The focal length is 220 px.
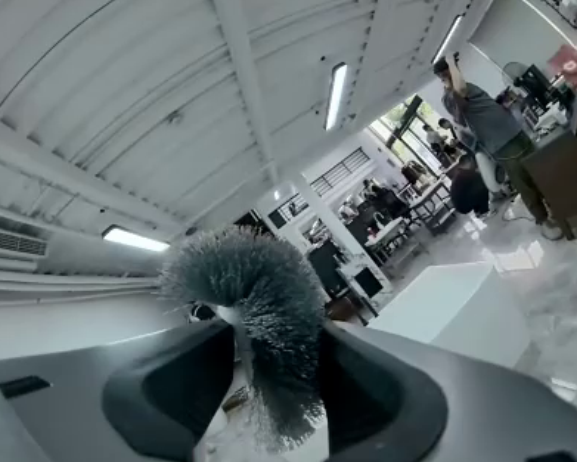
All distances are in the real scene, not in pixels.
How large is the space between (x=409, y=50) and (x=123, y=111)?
15.080 ft

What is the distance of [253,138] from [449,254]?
3.11 metres

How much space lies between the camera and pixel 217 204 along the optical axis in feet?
11.37

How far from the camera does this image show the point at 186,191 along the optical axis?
8.923 feet

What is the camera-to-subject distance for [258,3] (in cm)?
125.1

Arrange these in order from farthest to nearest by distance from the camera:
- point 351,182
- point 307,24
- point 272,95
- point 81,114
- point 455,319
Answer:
point 351,182
point 272,95
point 307,24
point 81,114
point 455,319

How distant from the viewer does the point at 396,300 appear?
1.58 meters

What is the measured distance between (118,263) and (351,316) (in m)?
3.47

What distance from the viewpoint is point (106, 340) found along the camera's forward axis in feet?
7.67

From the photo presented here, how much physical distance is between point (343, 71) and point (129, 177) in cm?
258.6

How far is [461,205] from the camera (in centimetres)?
285.2

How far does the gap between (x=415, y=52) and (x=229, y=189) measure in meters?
4.37

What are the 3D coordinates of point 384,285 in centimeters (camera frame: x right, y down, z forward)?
(144.0, 83.3, 321.9)

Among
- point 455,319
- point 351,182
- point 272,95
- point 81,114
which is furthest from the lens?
point 351,182

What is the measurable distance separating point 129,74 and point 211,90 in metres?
0.76

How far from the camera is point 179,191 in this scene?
2.62 meters

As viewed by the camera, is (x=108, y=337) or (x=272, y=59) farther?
(x=108, y=337)

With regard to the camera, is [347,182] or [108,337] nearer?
[108,337]

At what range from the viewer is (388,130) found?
4870 mm

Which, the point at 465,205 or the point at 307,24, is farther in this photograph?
the point at 465,205

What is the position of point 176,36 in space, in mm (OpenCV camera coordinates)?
(-782, -1363, 1123)

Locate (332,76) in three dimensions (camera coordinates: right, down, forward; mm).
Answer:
(518, -1725, 2147)

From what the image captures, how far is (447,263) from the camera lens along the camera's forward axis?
261.8 centimetres
